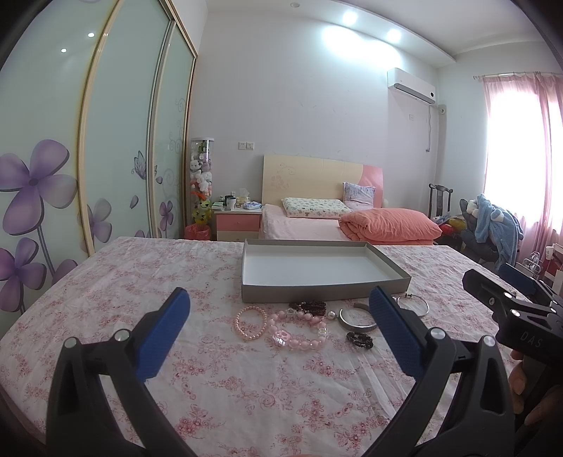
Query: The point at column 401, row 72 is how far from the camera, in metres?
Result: 1.993 metres
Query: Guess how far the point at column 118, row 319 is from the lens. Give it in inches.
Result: 9.4 inches
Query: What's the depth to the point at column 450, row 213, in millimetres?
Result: 2228 millimetres
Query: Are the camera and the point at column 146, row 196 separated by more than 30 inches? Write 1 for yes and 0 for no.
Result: 1
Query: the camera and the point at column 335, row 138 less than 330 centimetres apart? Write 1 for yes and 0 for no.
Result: 1
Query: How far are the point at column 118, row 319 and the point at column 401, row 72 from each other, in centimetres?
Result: 341.6 centimetres
